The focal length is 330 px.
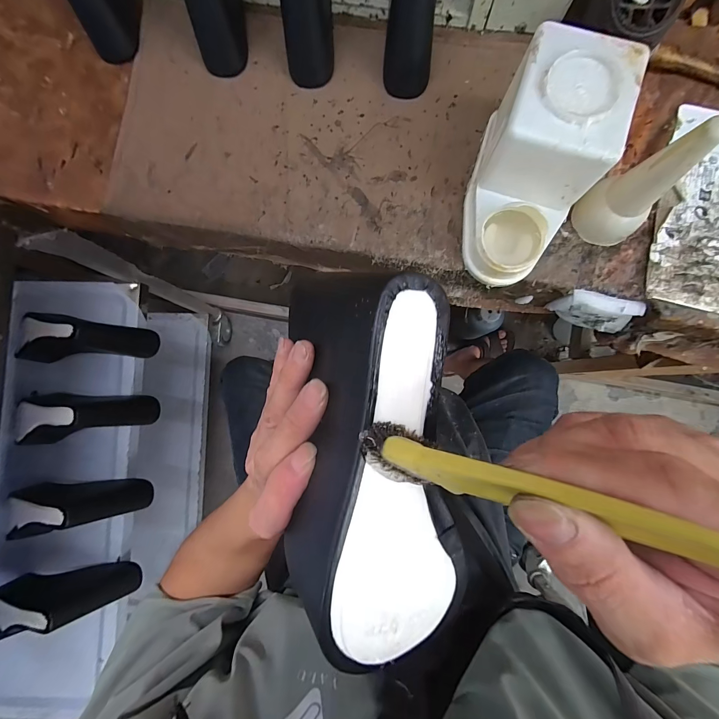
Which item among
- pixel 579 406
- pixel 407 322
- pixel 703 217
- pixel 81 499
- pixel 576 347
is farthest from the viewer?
pixel 579 406

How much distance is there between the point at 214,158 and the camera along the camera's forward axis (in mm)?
405

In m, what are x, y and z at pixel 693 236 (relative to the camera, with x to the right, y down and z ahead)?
(0.378, -0.139, 0.376)

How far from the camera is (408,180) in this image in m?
0.400

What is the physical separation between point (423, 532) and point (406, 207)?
14.13 inches

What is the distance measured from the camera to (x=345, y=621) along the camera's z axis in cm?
14.3

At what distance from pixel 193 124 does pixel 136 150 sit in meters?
0.076

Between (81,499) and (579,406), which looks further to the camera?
(579,406)

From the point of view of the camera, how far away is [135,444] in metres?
0.642

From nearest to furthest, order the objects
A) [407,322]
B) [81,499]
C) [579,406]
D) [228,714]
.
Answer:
[407,322], [228,714], [81,499], [579,406]

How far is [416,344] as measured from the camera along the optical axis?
14.4cm

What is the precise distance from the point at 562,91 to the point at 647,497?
342 millimetres

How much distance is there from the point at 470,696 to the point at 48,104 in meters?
0.722

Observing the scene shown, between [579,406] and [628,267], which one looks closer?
[628,267]

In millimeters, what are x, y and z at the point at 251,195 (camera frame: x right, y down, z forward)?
(-131, -199, 402)

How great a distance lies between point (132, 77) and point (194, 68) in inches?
3.14

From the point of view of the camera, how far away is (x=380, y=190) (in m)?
0.400

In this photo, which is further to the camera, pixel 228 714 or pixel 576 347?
pixel 576 347

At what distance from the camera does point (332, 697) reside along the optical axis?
20.3 centimetres

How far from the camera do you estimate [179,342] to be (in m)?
0.907

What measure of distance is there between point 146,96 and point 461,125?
0.391 meters

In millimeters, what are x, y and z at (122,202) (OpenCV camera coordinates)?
(-291, -193, 408)

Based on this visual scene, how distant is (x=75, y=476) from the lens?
62.4 centimetres
